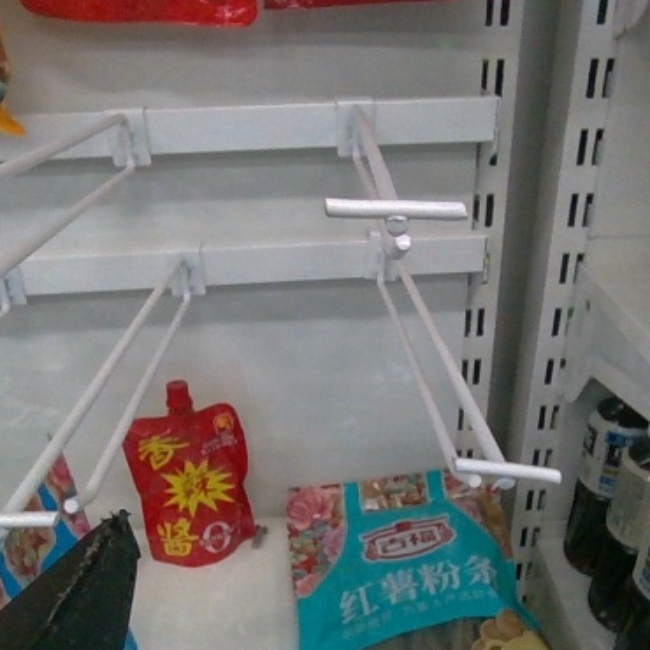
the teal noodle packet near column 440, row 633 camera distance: 0.494 m
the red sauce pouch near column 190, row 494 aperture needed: 0.093 m
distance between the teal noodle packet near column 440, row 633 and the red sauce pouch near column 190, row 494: 0.235 m
